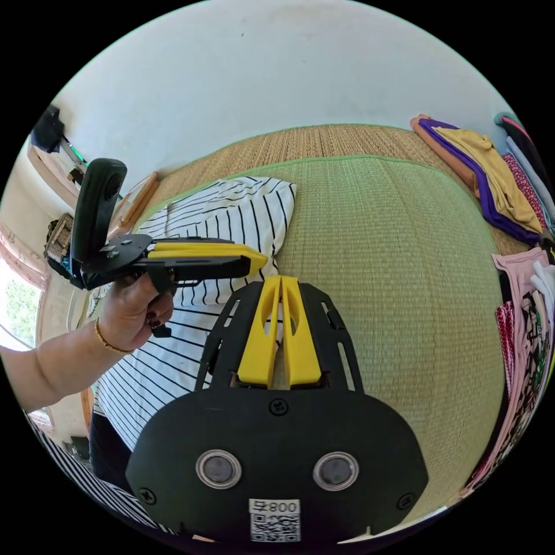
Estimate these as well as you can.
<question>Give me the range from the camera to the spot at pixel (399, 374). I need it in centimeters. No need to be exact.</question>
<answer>13 cm</answer>
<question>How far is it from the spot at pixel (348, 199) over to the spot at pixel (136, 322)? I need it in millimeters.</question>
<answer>329 mm</answer>
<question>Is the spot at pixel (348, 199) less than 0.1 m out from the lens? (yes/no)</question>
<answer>no</answer>
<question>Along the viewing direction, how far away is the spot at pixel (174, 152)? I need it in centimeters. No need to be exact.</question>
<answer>50 cm</answer>
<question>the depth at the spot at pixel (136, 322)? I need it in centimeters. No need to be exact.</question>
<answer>12 cm</answer>
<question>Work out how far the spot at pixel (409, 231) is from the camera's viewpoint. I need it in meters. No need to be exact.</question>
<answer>0.18 m</answer>
